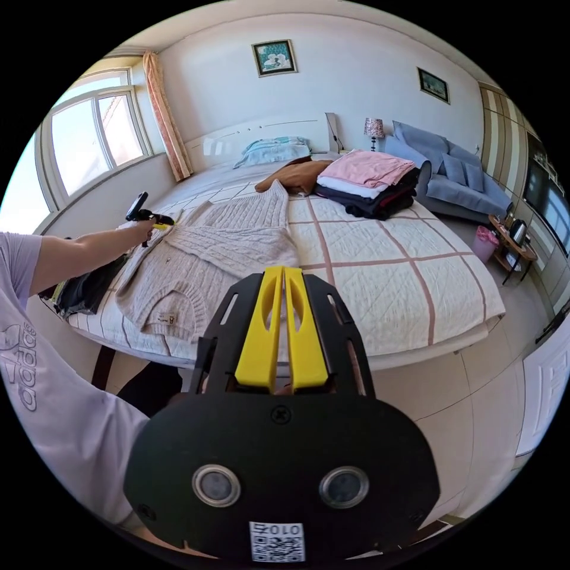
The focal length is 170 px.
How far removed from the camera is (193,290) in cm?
37.2

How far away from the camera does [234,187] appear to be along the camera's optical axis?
3.085ft

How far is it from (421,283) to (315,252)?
0.855ft

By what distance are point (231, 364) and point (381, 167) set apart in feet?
2.230

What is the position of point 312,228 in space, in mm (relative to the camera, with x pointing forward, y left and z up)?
(478, -77, 188)

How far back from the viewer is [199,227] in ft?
1.895

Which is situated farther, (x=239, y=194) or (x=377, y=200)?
(x=239, y=194)

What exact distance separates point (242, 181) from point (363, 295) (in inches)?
45.46

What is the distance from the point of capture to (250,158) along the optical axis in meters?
1.506

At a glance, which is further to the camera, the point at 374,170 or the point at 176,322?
the point at 374,170

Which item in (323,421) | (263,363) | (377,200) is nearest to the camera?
(323,421)

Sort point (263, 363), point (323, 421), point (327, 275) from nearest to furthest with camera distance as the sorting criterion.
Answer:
point (323, 421)
point (263, 363)
point (327, 275)

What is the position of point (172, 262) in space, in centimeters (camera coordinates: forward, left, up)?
(46.0, 36.5, 9.5)

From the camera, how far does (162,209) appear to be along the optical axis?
100.7 centimetres

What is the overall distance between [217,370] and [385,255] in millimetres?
422

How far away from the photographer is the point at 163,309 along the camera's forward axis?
0.354 m

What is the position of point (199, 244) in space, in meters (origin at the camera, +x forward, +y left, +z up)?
(0.485, 0.278, 0.153)

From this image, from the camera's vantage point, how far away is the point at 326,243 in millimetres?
418

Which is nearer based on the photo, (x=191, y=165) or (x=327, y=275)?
(x=327, y=275)

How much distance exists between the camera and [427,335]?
10.48 inches

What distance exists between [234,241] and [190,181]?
73.37 inches

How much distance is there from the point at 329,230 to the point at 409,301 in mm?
291

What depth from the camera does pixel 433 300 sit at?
27.2 cm
